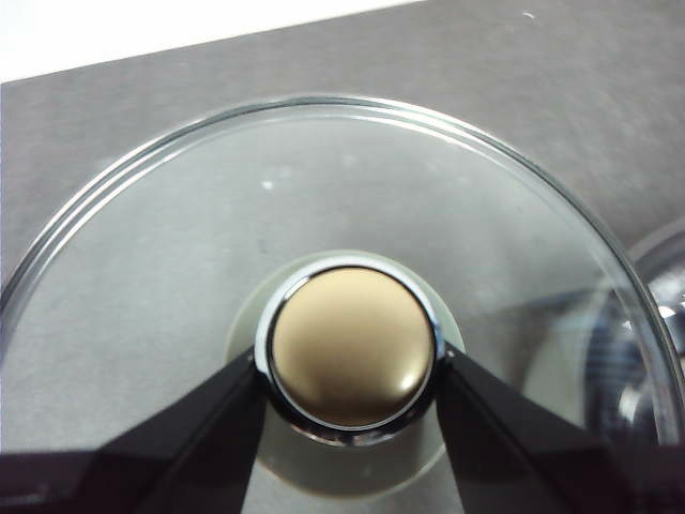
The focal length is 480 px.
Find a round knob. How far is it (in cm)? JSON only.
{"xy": [353, 334], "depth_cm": 10.7}
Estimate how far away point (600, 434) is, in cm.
17.4
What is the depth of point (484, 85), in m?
0.516
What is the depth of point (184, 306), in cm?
44.0
